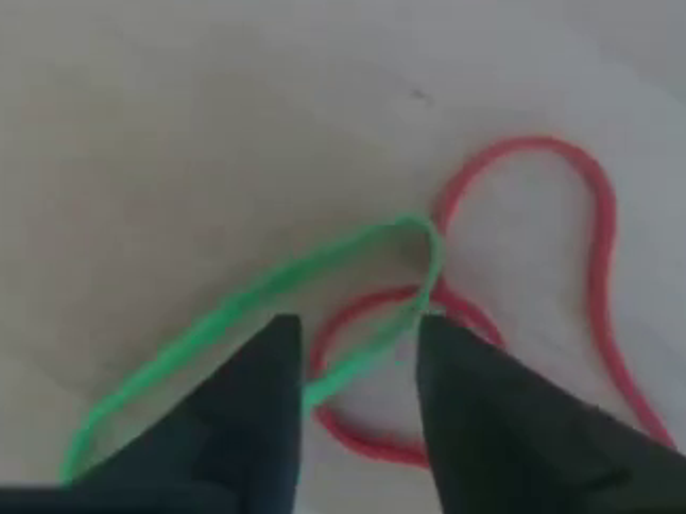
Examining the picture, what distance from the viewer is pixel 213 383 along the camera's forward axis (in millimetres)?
74

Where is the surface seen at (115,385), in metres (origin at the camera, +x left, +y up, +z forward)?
(0.040, -0.022, 0.119)

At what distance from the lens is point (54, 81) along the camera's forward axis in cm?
10.6

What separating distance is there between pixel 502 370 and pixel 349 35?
5.9cm

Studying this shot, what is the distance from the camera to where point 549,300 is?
0.124m

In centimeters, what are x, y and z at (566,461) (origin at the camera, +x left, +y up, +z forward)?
(-1.9, -1.8, 6.3)

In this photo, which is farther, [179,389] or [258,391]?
[179,389]

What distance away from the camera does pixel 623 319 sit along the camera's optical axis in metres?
0.126

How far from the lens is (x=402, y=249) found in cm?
11.9

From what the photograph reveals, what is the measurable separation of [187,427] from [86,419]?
0.207 feet

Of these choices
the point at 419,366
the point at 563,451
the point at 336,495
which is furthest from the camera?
the point at 336,495

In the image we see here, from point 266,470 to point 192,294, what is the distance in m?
0.056

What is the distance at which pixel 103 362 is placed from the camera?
117 mm

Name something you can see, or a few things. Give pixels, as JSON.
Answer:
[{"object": "red rubber band", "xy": [602, 255]}, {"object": "green rubber band", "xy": [230, 330]}]

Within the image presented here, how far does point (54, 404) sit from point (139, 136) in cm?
4.9

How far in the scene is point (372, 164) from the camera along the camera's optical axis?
115 millimetres

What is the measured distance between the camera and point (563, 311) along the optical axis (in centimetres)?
12.4
